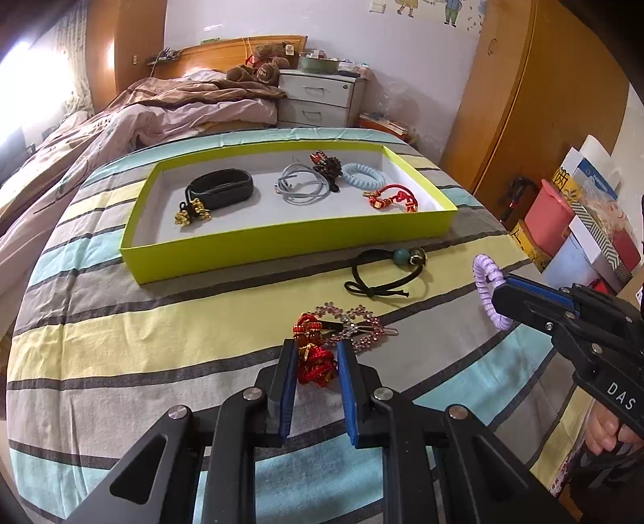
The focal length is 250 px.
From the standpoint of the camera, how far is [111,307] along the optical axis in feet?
0.419

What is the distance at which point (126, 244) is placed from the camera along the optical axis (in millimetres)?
132

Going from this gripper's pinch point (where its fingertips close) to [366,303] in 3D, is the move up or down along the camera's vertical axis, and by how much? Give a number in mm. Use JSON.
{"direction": "up", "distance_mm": 20}

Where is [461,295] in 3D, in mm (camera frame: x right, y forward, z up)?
(116, 179, -11)

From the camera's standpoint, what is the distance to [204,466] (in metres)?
0.087

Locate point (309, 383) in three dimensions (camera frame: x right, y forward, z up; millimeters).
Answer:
(-5, 124, -54)

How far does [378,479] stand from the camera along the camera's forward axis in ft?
0.305

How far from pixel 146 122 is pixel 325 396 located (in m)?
0.853

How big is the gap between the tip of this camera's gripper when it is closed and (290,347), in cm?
2.5

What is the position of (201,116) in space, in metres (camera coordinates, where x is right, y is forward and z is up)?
(-0.448, 0.702, 0.627)

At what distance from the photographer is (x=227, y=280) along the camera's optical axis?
0.158 metres

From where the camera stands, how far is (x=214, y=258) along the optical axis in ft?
0.500

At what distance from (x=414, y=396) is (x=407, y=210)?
177 millimetres

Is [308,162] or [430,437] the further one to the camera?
[308,162]

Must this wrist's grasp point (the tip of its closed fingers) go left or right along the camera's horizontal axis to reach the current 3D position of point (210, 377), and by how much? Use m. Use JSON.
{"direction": "left", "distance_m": 0.059}

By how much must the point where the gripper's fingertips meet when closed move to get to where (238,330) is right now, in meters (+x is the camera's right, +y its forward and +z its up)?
(-0.047, 0.008, 0.006)

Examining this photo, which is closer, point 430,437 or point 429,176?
point 430,437

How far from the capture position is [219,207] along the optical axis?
201mm

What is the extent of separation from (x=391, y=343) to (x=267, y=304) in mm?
81

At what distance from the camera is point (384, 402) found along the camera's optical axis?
2.91 inches

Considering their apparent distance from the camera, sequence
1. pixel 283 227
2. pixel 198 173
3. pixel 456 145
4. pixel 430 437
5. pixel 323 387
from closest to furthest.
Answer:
pixel 430 437, pixel 323 387, pixel 283 227, pixel 198 173, pixel 456 145

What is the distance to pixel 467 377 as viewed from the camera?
133 millimetres

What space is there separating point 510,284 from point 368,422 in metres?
0.107

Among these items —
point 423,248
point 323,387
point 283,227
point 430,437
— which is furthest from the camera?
point 423,248

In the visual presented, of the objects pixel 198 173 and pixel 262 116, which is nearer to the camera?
pixel 198 173

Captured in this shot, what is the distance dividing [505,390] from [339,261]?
16.0 centimetres

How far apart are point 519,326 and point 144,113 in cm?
93.3
